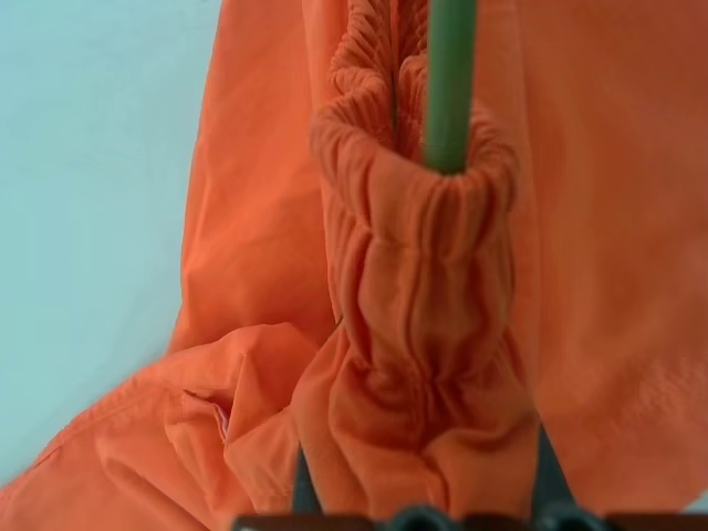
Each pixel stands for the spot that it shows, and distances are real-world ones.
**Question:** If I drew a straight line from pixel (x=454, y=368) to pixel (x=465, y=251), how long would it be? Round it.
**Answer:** About 2 cm.

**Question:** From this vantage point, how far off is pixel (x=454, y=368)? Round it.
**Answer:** About 8 cm.

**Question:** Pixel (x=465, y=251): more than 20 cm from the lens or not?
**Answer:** No.

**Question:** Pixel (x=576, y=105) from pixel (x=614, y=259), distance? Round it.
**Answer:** About 5 cm.

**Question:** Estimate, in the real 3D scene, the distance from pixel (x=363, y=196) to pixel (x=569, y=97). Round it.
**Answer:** About 9 cm.

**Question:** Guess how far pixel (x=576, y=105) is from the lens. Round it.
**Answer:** About 12 cm.

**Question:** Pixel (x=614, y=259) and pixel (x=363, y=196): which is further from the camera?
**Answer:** Pixel (x=614, y=259).

